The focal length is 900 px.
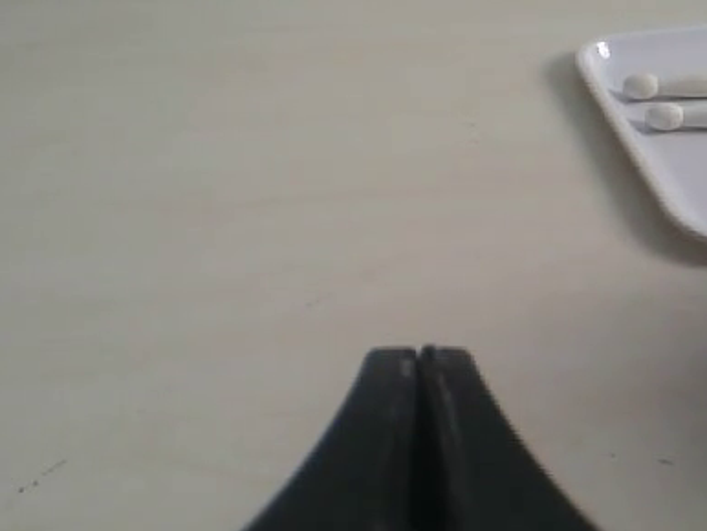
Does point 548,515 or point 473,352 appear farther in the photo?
point 473,352

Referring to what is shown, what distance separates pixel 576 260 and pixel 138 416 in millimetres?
192

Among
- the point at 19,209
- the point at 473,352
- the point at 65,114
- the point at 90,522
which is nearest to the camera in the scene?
the point at 90,522

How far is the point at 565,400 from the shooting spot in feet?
1.11

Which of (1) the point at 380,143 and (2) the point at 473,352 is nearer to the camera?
(2) the point at 473,352

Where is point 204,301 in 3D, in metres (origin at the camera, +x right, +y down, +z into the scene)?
(-0.063, 0.015, 0.394)

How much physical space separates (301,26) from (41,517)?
35.9 centimetres

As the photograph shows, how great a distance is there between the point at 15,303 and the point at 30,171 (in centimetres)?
10.1

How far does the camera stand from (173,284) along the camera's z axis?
404mm

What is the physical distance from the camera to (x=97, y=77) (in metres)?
0.55

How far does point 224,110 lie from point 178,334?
172mm

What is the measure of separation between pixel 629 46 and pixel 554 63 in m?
0.05

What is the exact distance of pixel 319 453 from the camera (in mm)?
91

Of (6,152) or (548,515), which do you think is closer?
(548,515)

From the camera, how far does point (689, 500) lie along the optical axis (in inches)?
11.97

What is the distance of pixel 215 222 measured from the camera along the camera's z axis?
17.10 inches

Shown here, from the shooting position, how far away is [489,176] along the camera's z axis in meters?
0.44

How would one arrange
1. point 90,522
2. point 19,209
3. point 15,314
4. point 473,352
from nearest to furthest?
point 90,522 < point 473,352 < point 15,314 < point 19,209

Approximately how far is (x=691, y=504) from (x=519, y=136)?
0.732 ft

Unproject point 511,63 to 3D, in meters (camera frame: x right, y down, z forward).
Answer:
(0.095, -0.121, 0.528)

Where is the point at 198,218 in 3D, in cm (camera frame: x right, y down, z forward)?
(-7.4, -2.3, 43.8)

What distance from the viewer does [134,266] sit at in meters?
0.41

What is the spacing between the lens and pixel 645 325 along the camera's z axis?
0.36m
